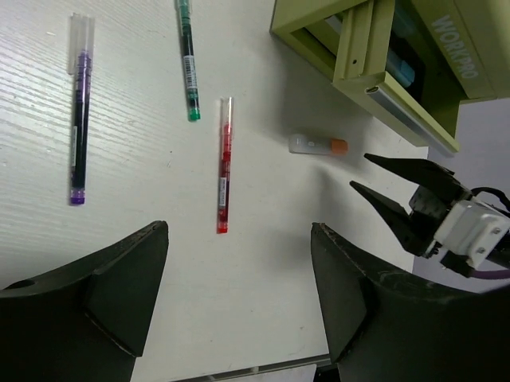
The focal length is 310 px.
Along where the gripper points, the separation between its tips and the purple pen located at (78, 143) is 9.2 cm.
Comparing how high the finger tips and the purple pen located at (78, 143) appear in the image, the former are lower.
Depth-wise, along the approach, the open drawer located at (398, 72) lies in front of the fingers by 27.8 cm.
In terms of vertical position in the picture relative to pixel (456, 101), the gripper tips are further down.
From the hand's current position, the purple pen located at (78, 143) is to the left.
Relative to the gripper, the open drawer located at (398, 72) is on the right.
